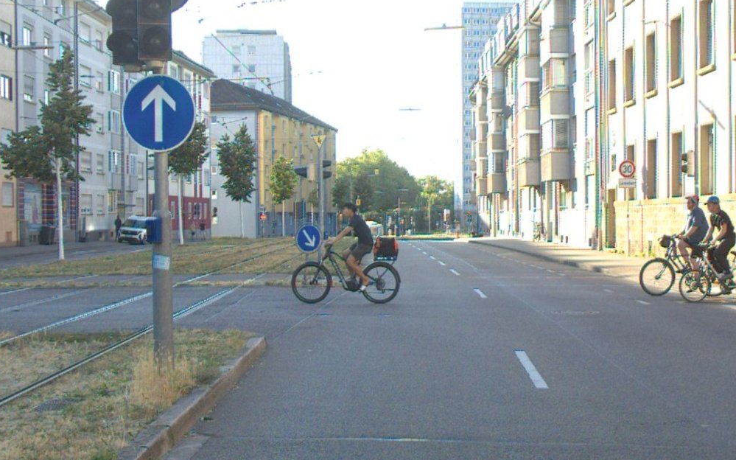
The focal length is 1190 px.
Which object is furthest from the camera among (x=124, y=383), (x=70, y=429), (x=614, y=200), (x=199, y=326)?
(x=614, y=200)

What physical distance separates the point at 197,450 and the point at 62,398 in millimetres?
2309

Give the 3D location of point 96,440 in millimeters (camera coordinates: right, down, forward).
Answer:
(-1665, 1229, 7353)

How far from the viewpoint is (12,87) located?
66.4 meters

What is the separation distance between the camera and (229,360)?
1161cm

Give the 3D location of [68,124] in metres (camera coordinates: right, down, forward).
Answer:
(-9.75, -3.26, 39.08)

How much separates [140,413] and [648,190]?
33.9 m

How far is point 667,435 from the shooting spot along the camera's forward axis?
27.8ft

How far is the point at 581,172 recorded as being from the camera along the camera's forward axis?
52421 mm

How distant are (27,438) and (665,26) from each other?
32815mm

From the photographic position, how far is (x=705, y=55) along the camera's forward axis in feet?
111

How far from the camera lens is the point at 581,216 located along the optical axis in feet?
174

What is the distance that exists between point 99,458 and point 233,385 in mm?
3863

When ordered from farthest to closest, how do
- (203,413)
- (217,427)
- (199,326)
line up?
1. (199,326)
2. (203,413)
3. (217,427)

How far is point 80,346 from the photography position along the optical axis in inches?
560

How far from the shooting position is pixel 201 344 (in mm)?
12972

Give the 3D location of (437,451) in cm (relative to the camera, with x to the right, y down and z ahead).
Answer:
(46, 140, 787)

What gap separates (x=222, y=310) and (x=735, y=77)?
57.4 ft

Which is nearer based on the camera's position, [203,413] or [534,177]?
[203,413]

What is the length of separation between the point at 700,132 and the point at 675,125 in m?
2.72

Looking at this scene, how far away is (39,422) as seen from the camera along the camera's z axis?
28.1 ft

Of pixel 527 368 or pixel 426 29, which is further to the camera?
pixel 426 29

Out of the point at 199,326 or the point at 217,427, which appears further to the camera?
the point at 199,326
